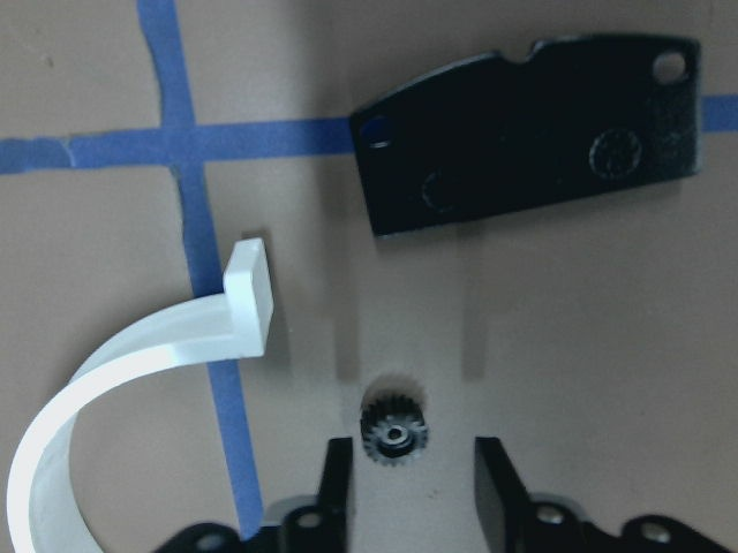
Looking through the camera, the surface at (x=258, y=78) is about 14.3 cm away.
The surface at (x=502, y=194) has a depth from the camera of 14.5 cm.
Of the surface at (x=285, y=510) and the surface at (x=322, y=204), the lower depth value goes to the surface at (x=322, y=204).
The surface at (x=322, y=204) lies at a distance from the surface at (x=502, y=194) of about 5.1 cm.
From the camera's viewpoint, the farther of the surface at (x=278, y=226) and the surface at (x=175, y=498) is the surface at (x=175, y=498).
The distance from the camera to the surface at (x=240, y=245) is 15.3 cm.
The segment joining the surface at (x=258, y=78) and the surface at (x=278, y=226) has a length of 4.1 cm.
